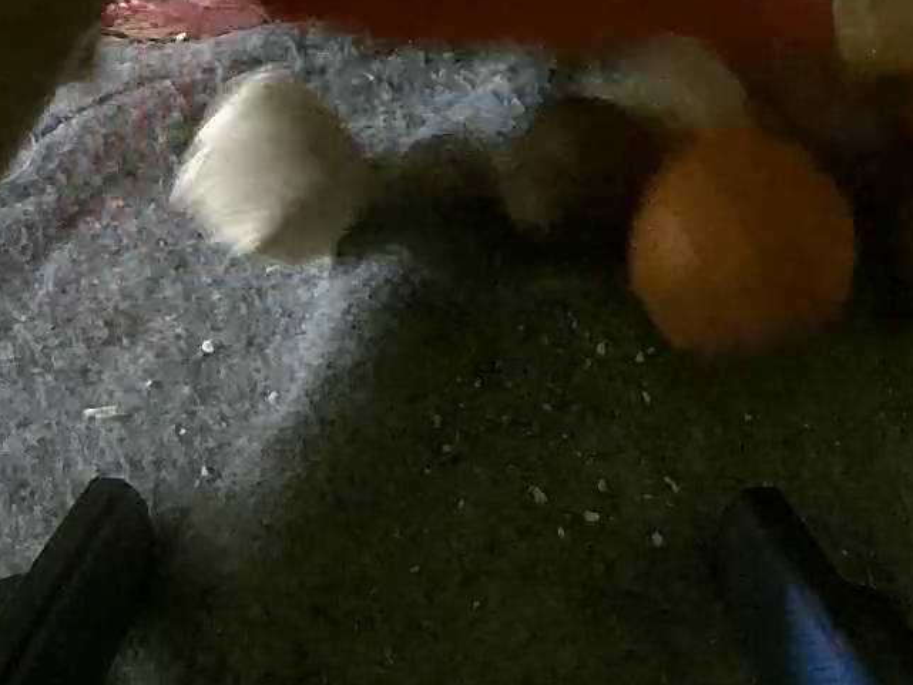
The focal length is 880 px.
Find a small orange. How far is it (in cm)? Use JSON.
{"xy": [739, 249], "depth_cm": 11.0}
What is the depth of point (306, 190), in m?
0.134
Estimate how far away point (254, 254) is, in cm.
13.2
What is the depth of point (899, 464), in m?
0.119
